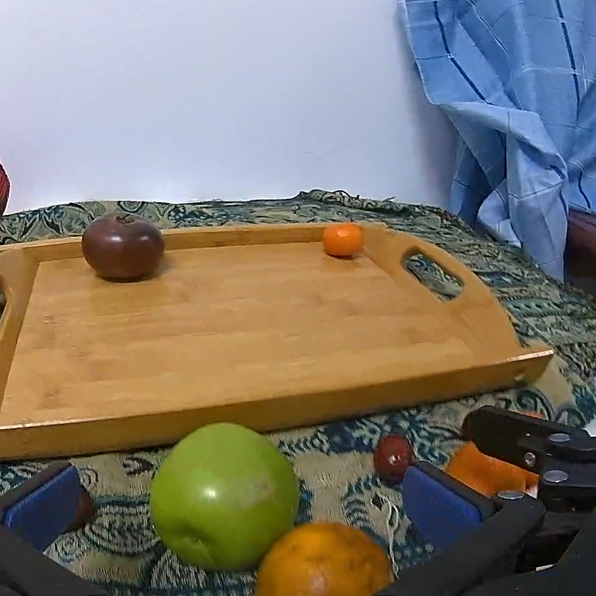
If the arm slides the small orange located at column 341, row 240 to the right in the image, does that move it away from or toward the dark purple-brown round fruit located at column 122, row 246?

away from

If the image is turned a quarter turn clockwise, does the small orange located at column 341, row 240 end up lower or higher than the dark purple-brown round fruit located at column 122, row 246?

lower

